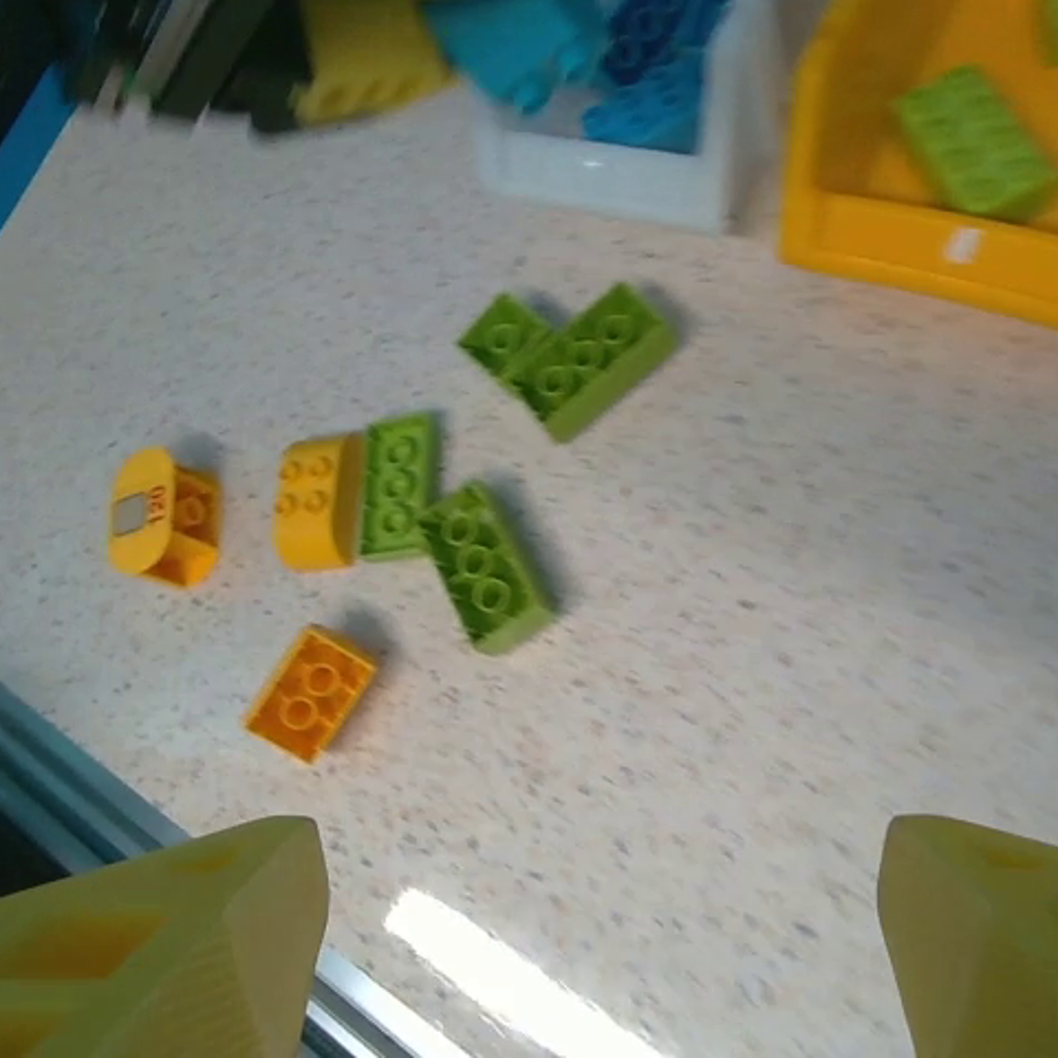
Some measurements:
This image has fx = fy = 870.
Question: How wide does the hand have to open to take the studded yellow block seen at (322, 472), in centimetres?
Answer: approx. 3.6 cm

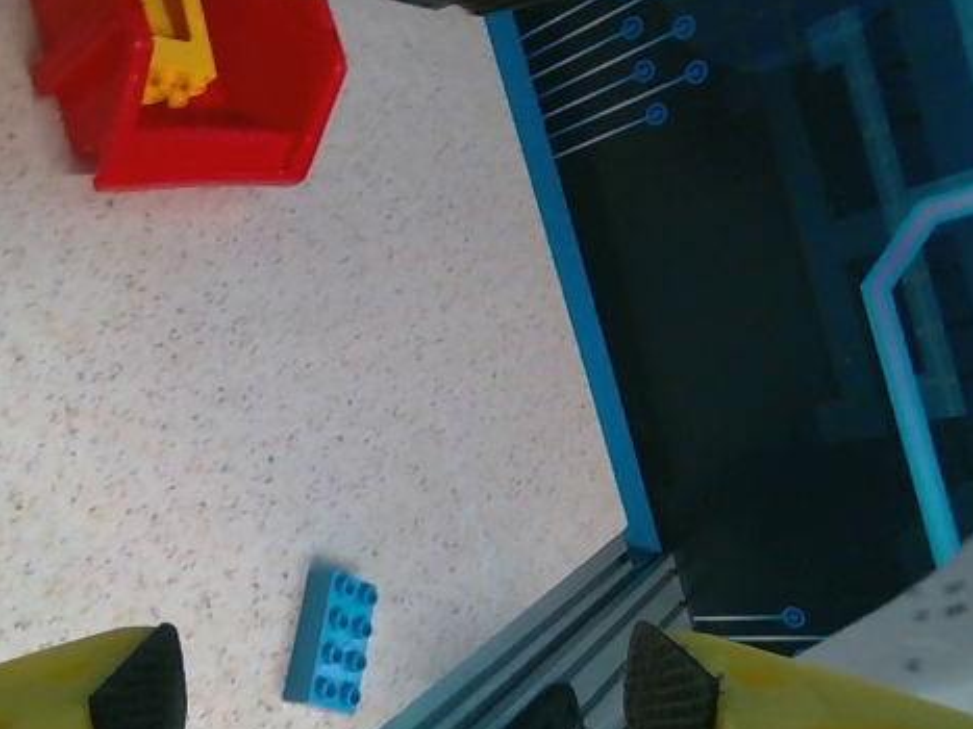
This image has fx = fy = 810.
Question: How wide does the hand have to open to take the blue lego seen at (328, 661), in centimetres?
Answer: approx. 3.5 cm

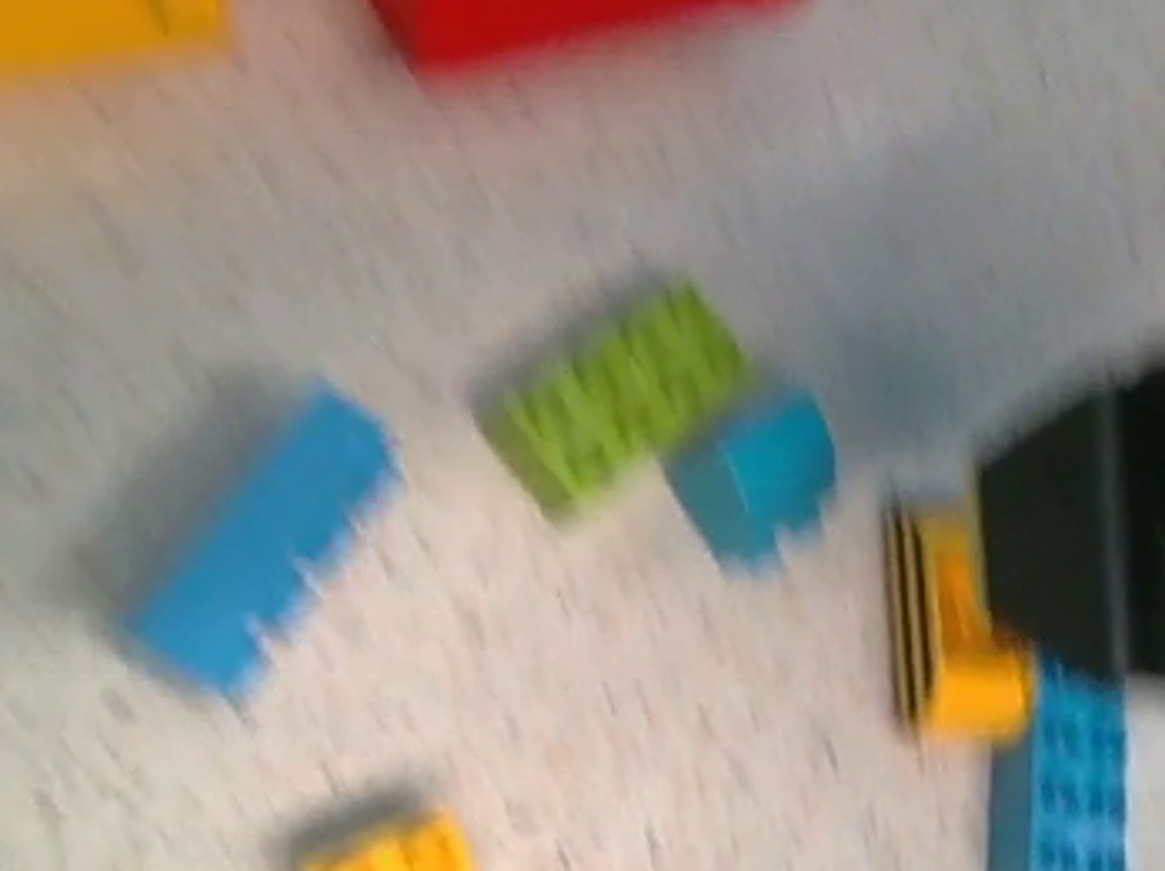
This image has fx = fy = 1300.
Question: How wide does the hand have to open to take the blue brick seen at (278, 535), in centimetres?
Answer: approx. 2.2 cm

